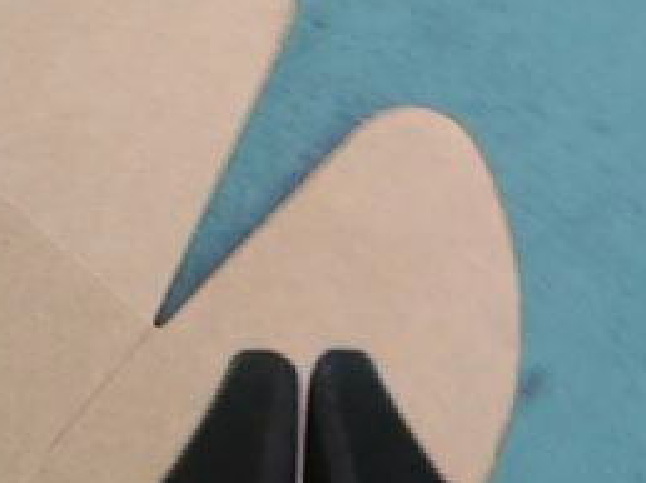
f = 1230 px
[INFO] larger camera distance the point at x=224, y=479 or the point at x=461, y=168: the point at x=461, y=168
[INFO] the point at x=106, y=384 distance to camera: 0.331 m
[INFO] farther from camera (the point at x=329, y=384 vs the point at x=141, y=451): the point at x=141, y=451
